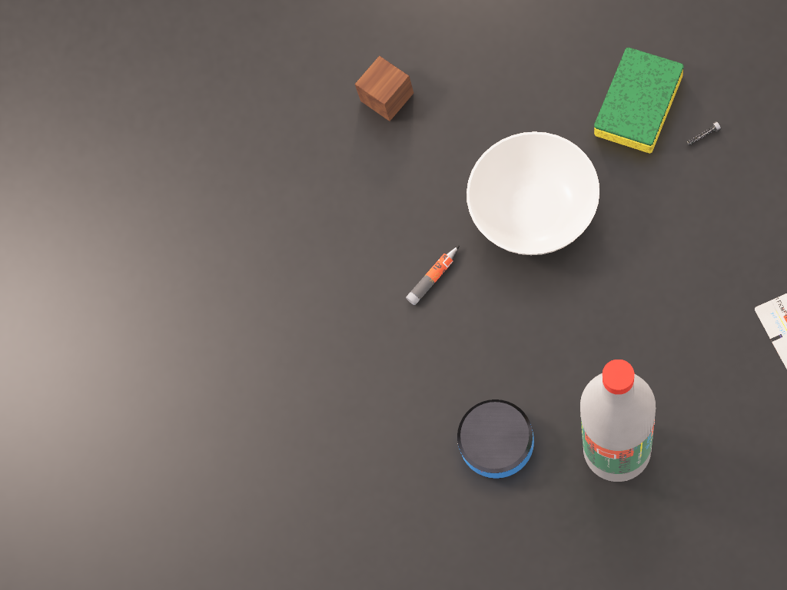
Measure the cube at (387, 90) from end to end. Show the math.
Real size ≈ 6.3 cm
Opposite edges: (365, 71), (403, 104)
Size in the image = sqrt((403 - 365)^2 + (104 - 71)^2) = 50 px
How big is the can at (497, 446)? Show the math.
Real size ≈ 8.8 cm
Opposite edges: (486, 401), (505, 476)
Size in the image = sqrt((505 - 486)^2 + (476 - 401)^2) = 77 px
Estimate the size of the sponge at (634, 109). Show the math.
Real size ≈ 11.9 cm
Opposite edges: (620, 144), (656, 55)
Size in the image = sqrt((656 - 620)^2 + (144 - 55)^2) = 96 px
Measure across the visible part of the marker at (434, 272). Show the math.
Real size ≈ 9.0 cm
Opposite edges: (409, 302), (458, 245)
Size in the image = sqrt((458 - 409)^2 + (302 - 245)^2) = 75 px
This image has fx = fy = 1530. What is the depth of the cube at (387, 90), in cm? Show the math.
Depth = focal length * real size / size in the image = 1530 * 6.3 / 50 = 192.8 cm
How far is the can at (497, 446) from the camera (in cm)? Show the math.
Depth = focal length * real size / size in the image = 1530 * 8.8 / 77 = 174.9 cm
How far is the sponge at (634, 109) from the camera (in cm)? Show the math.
Depth = focal length * real size / size in the image = 1530 * 11.9 / 96 = 189.7 cm
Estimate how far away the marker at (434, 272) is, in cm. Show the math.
Depth = focal length * real size / size in the image = 1530 * 9.0 / 75 = 183.6 cm
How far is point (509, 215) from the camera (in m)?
1.826
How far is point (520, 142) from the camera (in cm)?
181.5
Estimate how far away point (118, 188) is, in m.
1.913
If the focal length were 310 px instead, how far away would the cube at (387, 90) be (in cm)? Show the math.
Depth = focal length * real size / size in the image = 310 * 6.3 / 50 = 39.1 cm
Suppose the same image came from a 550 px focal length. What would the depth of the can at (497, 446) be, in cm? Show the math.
Depth = focal length * real size / size in the image = 550 * 8.8 / 77 = 62.9 cm
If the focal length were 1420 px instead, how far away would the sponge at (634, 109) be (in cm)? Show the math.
Depth = focal length * real size / size in the image = 1420 * 11.9 / 96 = 176.0 cm
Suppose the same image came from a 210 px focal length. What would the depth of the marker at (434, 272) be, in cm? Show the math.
Depth = focal length * real size / size in the image = 210 * 9.0 / 75 = 25.2 cm
